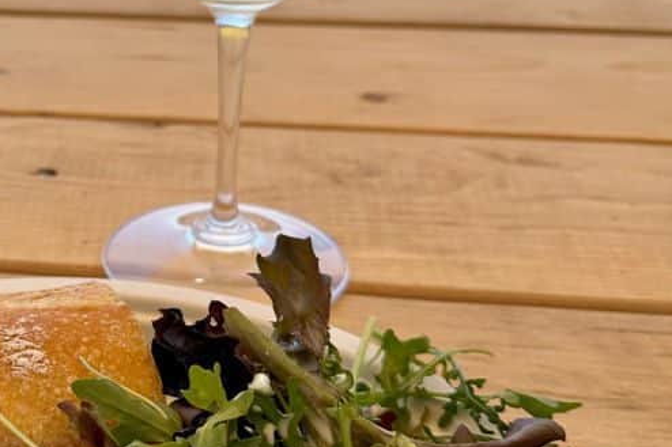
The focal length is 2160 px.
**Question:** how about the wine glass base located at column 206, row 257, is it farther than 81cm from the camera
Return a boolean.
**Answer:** False

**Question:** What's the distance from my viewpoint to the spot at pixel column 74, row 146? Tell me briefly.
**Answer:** Around 72.5cm.

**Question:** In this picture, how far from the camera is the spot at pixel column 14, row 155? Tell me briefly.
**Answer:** About 71.8cm from the camera.

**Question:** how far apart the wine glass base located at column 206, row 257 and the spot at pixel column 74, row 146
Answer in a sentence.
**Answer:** I get 11.1cm.

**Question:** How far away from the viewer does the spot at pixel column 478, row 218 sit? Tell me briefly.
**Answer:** 67.2cm, roughly.

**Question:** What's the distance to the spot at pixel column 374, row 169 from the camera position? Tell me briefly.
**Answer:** Roughly 70.7cm from the viewpoint.

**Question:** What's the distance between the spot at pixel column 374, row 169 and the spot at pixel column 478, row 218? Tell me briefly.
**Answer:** approx 4.7cm

